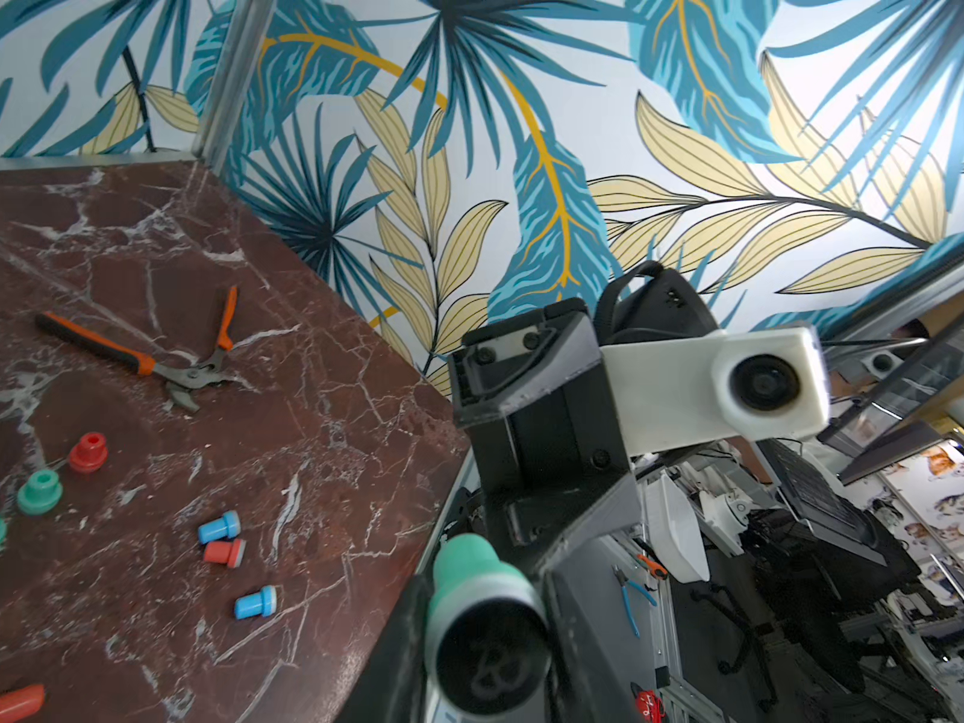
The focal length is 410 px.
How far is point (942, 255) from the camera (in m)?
0.572
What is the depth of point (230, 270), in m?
0.653
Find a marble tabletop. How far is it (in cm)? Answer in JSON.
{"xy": [314, 439], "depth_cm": 57.9}
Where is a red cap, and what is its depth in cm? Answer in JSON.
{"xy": [88, 452], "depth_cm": 37.8}
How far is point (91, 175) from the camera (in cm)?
58.4
